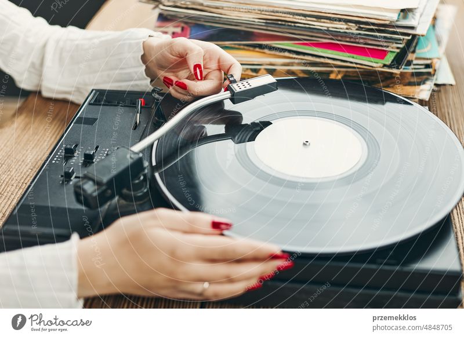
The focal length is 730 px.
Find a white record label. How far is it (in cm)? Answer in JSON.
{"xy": [310, 147], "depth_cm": 65.3}
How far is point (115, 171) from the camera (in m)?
0.568
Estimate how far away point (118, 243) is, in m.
0.565
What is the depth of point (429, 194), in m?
0.589
